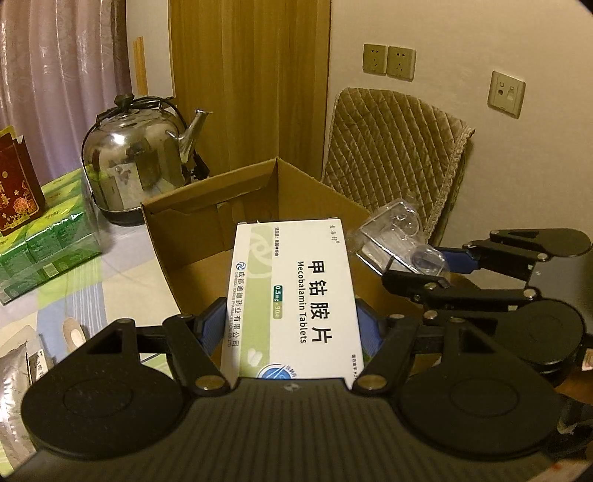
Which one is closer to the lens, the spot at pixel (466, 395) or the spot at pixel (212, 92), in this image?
Going with the spot at pixel (466, 395).
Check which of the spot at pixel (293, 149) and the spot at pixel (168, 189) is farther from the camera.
I think the spot at pixel (293, 149).
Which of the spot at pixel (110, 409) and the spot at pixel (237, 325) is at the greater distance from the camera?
The farther one is the spot at pixel (237, 325).
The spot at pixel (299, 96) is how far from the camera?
0.766 metres.
